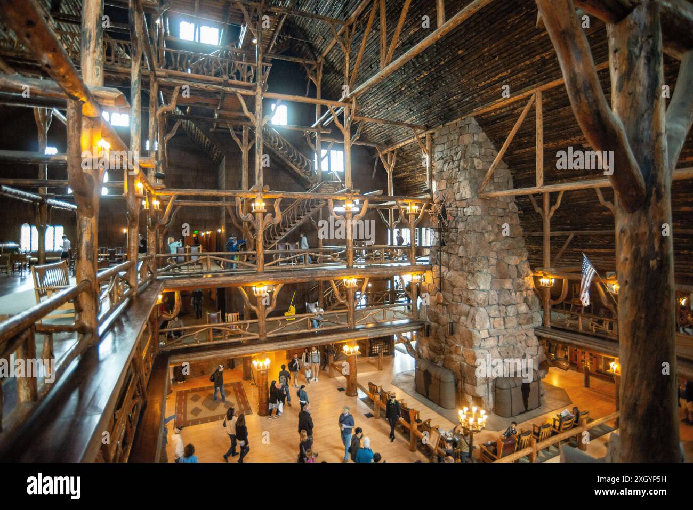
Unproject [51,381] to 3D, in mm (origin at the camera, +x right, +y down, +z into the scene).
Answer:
(-2099, 900, 2342)

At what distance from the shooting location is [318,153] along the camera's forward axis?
1459 centimetres

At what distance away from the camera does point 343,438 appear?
941 centimetres

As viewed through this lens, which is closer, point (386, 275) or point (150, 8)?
point (150, 8)

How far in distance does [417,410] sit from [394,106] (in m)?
11.8

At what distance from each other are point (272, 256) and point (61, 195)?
7977 mm

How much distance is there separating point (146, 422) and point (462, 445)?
8.41 meters

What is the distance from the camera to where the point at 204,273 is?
10812 mm

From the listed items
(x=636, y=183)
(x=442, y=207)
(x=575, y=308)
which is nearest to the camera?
(x=636, y=183)

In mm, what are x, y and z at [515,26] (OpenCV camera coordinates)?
(4419, -5971, 8578)

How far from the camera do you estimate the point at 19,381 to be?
1962 millimetres

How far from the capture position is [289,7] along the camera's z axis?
13555mm

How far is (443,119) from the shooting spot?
12461 millimetres

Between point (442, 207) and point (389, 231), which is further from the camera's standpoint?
point (389, 231)

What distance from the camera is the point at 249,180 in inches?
628

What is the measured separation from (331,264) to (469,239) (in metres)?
5.76

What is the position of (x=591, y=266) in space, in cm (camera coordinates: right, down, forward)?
(650, 30, 870)

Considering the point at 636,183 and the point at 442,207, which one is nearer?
the point at 636,183

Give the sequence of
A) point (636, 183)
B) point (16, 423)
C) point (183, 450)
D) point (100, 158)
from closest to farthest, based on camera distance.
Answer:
point (16, 423)
point (636, 183)
point (100, 158)
point (183, 450)

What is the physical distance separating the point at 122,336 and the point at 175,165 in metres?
15.3

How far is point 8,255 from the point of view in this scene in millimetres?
10664

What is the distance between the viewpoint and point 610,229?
37.0 feet

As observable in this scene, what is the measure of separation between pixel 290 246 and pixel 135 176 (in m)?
9.67
